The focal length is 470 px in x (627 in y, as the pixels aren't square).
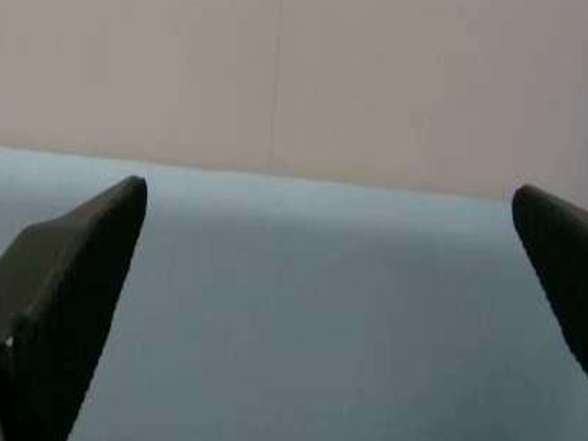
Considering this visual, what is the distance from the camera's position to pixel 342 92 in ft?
2.513

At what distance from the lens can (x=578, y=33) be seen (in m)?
0.783

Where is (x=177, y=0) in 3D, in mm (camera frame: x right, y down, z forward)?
(-177, -251, 698)

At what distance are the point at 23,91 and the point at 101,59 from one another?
0.412 feet

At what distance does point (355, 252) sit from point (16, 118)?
1.814 feet

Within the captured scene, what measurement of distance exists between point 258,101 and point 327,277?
0.783 feet

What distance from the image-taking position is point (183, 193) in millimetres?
715

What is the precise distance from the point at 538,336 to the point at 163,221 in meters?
0.632

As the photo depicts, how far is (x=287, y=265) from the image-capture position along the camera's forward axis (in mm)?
736

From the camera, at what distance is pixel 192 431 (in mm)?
770

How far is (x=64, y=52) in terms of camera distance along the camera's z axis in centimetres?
69.6

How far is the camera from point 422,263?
29.82 inches

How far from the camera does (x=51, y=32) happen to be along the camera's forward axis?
0.686m

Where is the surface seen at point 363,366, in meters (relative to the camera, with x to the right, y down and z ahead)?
(0.115, 0.181, 0.777)

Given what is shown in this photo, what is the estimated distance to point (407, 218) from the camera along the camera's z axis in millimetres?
758

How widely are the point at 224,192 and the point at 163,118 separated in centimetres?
13.3

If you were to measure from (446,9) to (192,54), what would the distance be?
1.359 feet

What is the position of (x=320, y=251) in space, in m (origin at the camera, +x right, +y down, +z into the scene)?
(0.042, 0.036, 0.738)
